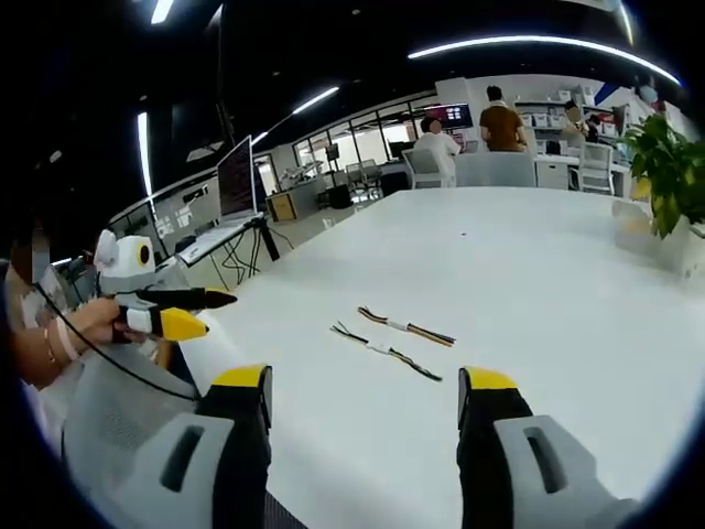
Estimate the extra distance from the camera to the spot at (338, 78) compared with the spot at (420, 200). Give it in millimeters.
around 2498 millimeters
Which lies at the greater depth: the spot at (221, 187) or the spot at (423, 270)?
the spot at (221, 187)
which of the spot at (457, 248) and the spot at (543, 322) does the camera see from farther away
the spot at (457, 248)
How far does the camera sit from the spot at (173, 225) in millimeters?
around 4238 millimeters
